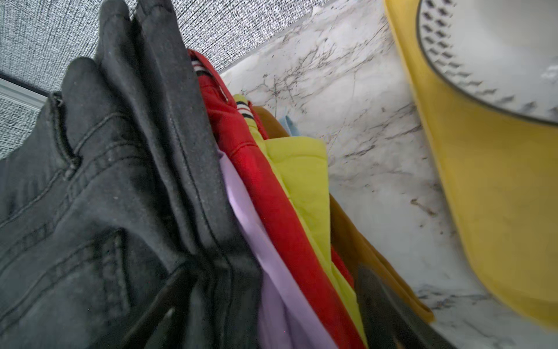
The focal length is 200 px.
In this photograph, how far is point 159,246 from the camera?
0.086 metres

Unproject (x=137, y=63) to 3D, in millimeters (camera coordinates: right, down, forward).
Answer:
(-70, -51, 101)

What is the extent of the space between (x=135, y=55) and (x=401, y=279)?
0.731 feet

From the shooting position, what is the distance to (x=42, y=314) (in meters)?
0.091

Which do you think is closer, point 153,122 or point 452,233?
point 153,122

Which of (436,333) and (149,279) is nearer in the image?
(436,333)

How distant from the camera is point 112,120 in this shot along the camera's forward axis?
3.77 inches

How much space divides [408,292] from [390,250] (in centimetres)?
2.8

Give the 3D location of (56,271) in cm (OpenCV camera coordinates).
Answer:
(-10.6, 4.7, 9.5)

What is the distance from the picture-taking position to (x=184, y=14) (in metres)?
0.334

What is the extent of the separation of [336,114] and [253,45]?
23.3cm

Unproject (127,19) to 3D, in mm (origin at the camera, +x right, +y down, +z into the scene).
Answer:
(-77, -75, 104)

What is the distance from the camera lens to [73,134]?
0.339 feet

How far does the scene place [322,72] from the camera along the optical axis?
0.836 ft

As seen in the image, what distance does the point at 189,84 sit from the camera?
0.296 ft

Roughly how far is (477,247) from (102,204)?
0.226 m

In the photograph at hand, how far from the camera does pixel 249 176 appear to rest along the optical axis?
0.089 m

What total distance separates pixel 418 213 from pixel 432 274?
4.1 centimetres

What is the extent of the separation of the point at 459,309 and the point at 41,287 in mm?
243

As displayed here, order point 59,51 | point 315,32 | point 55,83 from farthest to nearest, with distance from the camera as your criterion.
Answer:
point 55,83, point 59,51, point 315,32

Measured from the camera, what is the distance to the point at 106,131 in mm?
95

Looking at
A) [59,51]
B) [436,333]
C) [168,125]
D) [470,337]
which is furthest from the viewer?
[59,51]

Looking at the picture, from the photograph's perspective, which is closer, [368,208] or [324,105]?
[368,208]
